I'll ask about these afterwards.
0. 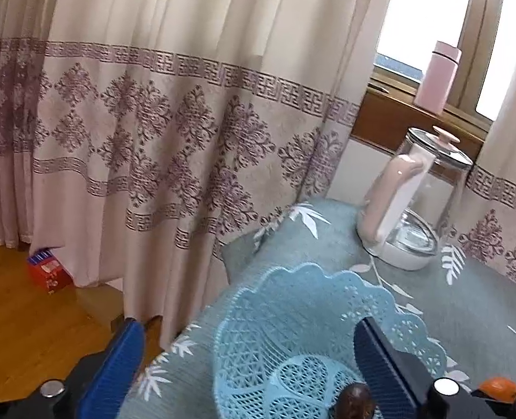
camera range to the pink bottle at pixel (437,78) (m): 0.559
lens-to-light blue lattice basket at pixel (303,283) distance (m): 0.266
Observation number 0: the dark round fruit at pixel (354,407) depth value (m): 0.192
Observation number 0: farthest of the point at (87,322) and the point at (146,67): point at (87,322)
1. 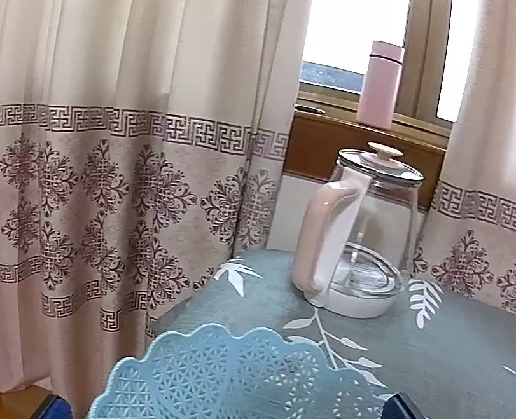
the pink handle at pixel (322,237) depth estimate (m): 0.412
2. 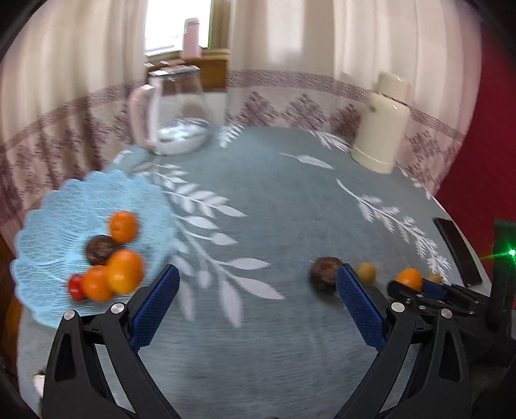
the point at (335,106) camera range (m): 0.558
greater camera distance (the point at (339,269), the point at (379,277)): point at (379,277)
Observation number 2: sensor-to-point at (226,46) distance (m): 0.537
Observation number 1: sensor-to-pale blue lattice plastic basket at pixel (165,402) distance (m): 0.237
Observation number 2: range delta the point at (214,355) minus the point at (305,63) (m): -0.333
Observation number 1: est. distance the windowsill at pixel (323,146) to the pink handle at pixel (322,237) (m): 0.309
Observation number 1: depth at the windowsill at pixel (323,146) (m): 0.683
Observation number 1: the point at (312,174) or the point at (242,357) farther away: point at (312,174)
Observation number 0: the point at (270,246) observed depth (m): 0.401
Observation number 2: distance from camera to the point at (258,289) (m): 0.185
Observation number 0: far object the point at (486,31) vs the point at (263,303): point at (486,31)
